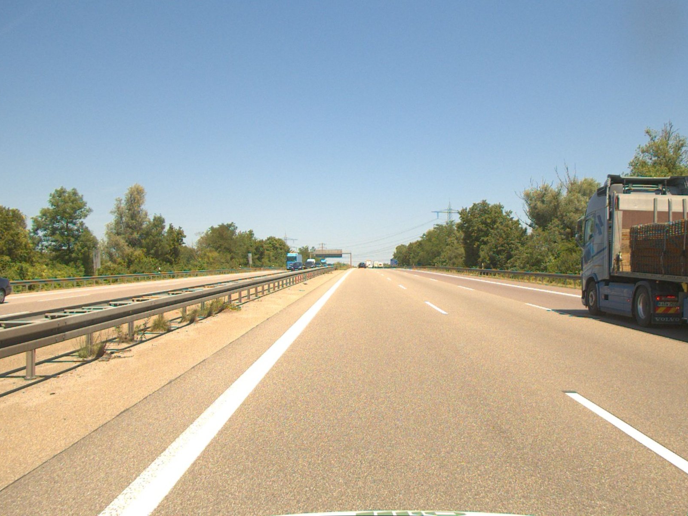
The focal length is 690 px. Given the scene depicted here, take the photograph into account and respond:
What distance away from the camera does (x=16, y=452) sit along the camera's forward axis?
5.70m

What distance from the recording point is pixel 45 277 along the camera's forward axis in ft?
195

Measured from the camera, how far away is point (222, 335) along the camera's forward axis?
1395 cm

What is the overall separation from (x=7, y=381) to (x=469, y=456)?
6321mm

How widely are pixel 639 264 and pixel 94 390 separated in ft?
45.9

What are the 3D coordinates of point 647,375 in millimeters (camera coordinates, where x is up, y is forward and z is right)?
(-1532, 9371, 4172)

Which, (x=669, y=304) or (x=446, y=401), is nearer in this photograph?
(x=446, y=401)

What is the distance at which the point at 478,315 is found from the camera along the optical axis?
766 inches

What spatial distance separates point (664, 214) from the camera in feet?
59.1

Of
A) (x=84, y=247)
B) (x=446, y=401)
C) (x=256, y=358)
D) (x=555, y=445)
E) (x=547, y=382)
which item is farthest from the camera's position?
(x=84, y=247)

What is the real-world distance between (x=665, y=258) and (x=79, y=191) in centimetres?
6820

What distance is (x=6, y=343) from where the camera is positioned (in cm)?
786

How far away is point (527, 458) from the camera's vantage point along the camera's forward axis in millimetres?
5406

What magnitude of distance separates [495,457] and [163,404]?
142 inches

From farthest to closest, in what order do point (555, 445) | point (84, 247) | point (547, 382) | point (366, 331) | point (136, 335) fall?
point (84, 247)
point (366, 331)
point (136, 335)
point (547, 382)
point (555, 445)

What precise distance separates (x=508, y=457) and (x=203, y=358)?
20.8 feet

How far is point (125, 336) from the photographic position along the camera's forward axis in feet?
42.8

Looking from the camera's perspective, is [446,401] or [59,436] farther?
[446,401]

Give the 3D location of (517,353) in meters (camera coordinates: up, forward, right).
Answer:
(-1.52, 11.48, 2.88)

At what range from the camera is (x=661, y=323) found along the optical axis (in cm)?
1581

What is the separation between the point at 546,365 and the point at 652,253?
26.8ft

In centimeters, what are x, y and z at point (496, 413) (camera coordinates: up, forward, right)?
(-149, 693, 154)

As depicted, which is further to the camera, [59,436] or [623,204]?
[623,204]
